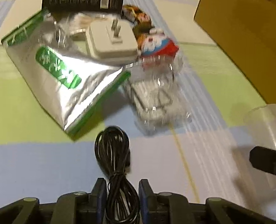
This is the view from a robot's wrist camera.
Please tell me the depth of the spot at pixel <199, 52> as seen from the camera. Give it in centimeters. about 36.0 centimeters
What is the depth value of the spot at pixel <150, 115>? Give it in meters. about 0.223 meters
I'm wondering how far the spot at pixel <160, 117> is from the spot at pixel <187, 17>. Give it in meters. about 0.308 meters
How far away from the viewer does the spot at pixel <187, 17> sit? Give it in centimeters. about 44.2 centimeters
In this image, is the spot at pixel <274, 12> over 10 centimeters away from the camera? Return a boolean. true
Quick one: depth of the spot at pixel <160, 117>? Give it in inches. about 9.0 inches
